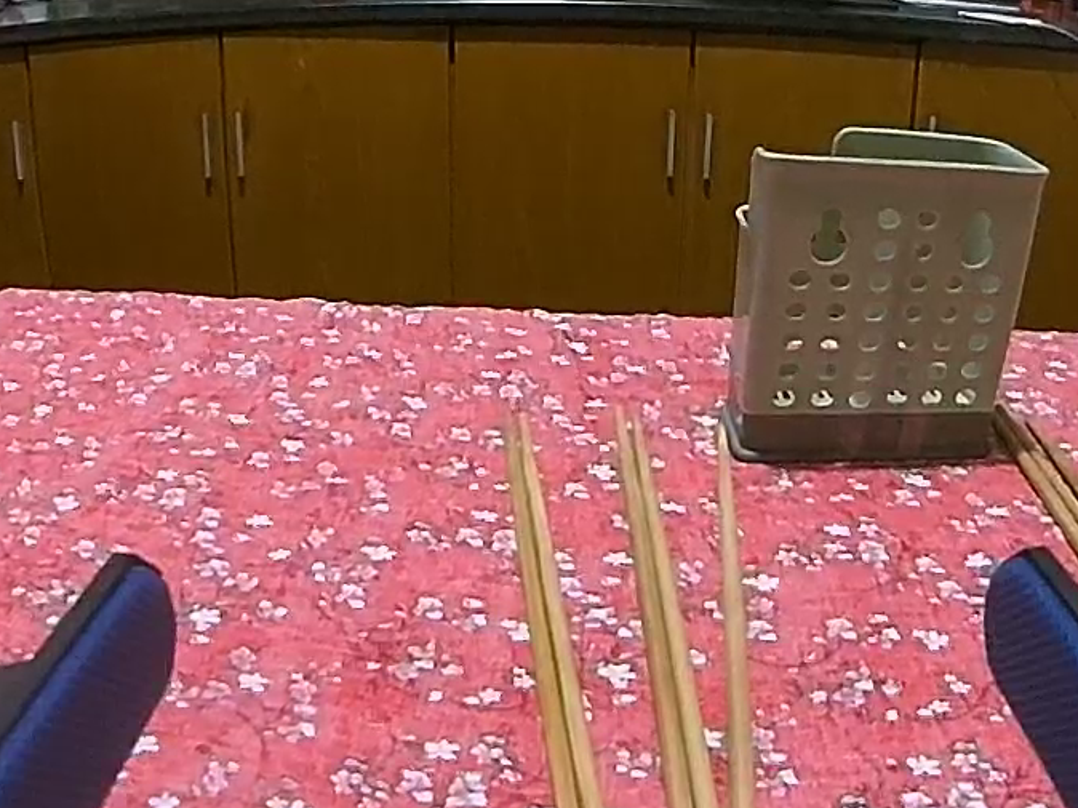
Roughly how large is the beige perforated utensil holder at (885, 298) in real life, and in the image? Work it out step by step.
True span: about 15.6 cm
Edge pixels: (871, 457), (900, 131)
Span in pixels = sqrt((900 - 871)^2 + (457 - 131)^2) = 327 px
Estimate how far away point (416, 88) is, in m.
1.522
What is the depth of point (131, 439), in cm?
43.4
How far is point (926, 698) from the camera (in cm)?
29.2
